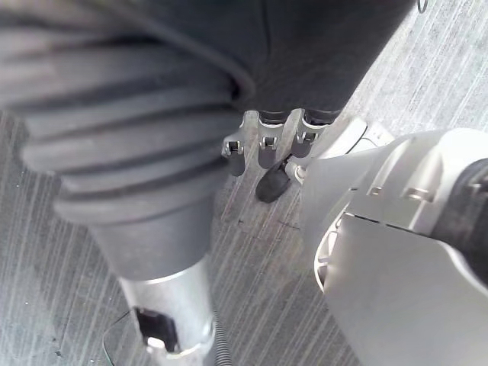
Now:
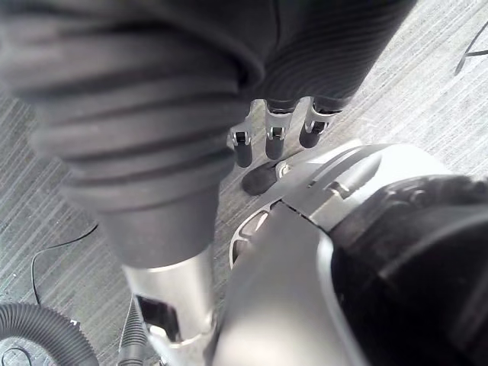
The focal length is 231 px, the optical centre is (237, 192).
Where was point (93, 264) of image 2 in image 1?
hidden
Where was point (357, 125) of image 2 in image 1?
hidden
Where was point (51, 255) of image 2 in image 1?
[115, 328]
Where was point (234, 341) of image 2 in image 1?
out of view
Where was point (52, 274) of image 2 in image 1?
[122, 346]
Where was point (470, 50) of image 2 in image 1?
out of view
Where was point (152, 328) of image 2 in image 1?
on the gripper
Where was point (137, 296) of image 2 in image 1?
on the gripper
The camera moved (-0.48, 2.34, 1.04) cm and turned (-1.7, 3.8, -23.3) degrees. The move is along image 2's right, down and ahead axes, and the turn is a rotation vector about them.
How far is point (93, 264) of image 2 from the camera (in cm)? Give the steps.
Same point in image 1: hidden, so can't triangulate
Depth by eye ≈ 67.5 cm
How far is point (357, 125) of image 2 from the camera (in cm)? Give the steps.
Same point in image 1: hidden, so can't triangulate
Depth by eye ≈ 52.0 cm
